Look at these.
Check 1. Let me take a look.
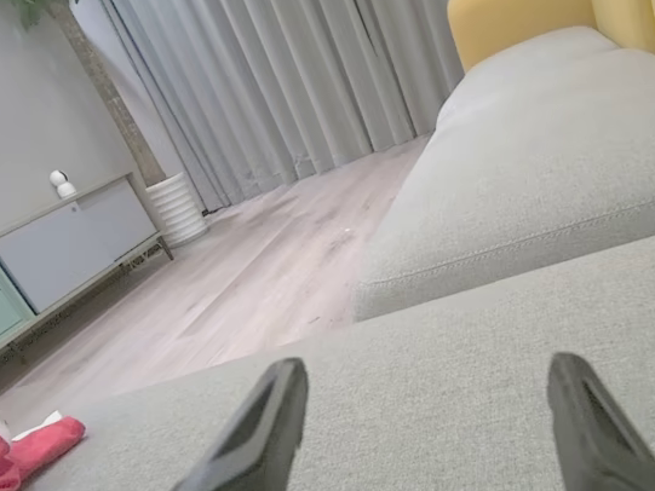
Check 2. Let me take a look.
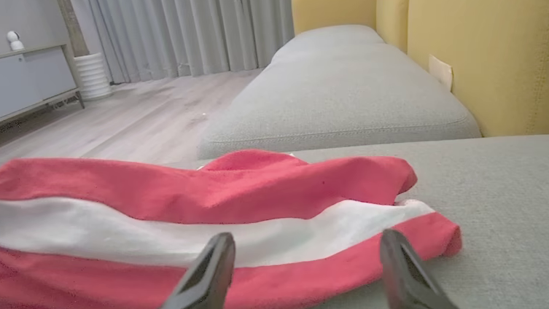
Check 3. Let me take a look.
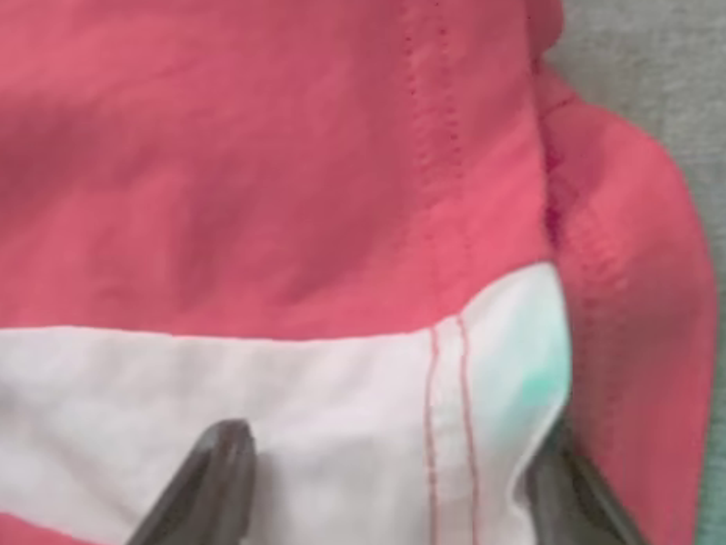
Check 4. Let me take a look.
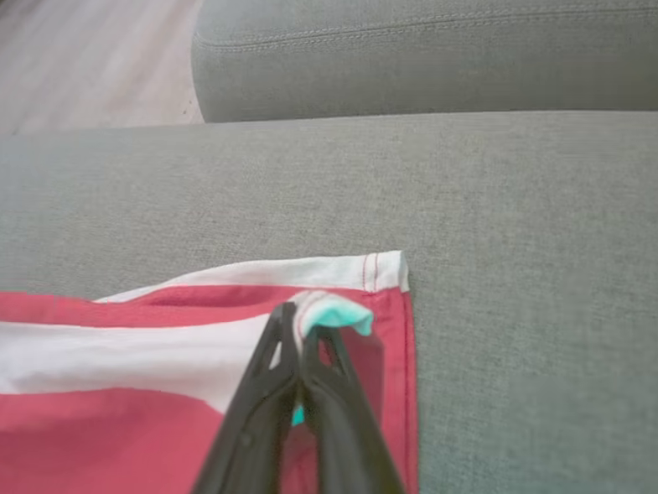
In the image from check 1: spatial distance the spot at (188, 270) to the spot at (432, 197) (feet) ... 7.6
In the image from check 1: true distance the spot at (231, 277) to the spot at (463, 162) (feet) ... 5.6
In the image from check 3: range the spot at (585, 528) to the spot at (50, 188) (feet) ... 0.3
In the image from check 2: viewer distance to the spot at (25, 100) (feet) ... 8.5
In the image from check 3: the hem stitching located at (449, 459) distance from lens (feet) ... 0.3
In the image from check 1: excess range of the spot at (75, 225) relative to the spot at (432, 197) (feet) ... 6.7
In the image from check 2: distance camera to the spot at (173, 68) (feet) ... 13.6
